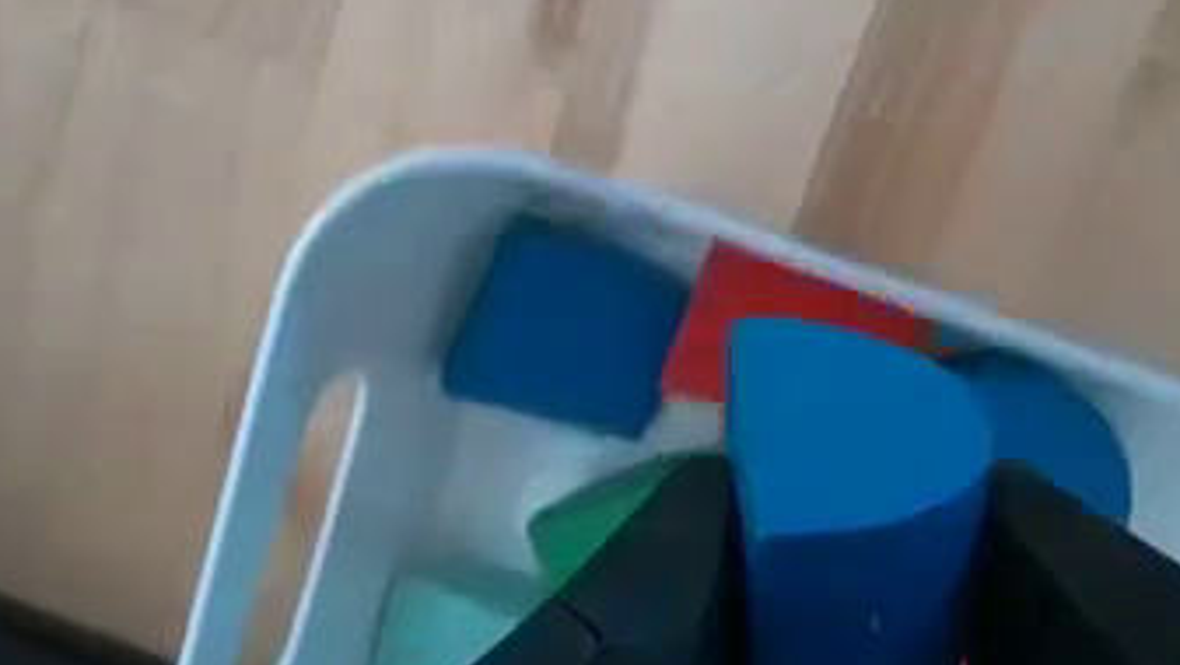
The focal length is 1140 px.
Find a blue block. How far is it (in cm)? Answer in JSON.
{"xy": [572, 316], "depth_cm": 19.3}
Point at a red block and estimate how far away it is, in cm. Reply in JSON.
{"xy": [744, 288], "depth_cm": 18.4}
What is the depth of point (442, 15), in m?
0.210
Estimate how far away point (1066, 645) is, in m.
0.072
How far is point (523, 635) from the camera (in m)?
0.069
